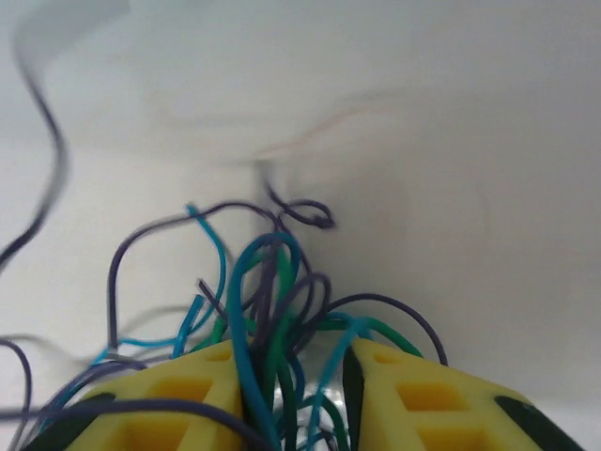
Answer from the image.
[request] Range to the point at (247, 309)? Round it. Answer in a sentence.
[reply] That's 0.12 metres.
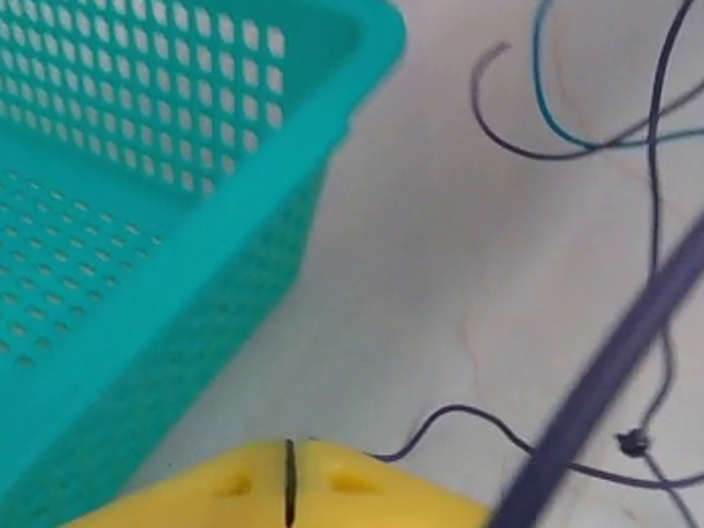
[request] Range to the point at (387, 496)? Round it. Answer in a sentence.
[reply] That's 0.08 metres.
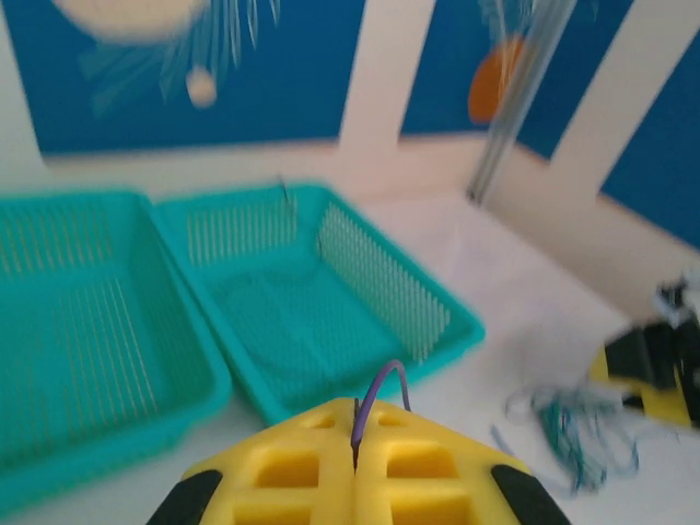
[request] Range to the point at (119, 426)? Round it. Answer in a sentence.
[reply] That's 0.40 metres.
